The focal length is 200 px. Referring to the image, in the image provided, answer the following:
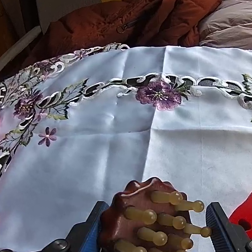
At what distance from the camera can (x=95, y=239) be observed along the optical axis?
8.7 cm

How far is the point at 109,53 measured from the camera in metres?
0.364

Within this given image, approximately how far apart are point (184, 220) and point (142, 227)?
0.021 metres

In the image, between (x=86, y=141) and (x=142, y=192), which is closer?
(x=142, y=192)

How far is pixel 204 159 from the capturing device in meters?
0.179

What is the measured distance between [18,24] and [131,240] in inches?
64.92

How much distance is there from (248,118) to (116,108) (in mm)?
161

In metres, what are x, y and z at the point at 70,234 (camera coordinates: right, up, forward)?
(-0.028, -0.049, 0.082)

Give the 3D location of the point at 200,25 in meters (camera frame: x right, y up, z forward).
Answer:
(0.191, 0.283, 0.473)

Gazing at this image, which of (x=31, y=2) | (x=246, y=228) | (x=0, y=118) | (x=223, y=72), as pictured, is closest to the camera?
(x=246, y=228)

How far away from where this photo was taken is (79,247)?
0.234 feet

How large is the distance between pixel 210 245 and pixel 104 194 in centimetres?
10.6

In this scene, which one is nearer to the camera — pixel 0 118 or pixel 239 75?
pixel 239 75

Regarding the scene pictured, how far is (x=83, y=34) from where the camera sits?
0.570 meters

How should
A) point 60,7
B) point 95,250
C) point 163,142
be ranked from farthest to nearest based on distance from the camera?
point 60,7, point 163,142, point 95,250

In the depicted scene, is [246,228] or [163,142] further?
[163,142]

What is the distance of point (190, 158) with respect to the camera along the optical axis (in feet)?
0.601

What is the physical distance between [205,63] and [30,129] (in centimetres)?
27.9

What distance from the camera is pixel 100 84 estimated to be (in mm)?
297

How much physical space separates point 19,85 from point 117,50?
21.8 centimetres

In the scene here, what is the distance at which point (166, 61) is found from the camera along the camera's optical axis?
0.296m

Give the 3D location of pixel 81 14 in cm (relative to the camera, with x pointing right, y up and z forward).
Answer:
(-18.5, 43.1, 67.6)

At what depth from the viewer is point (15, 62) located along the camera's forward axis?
80.4 cm
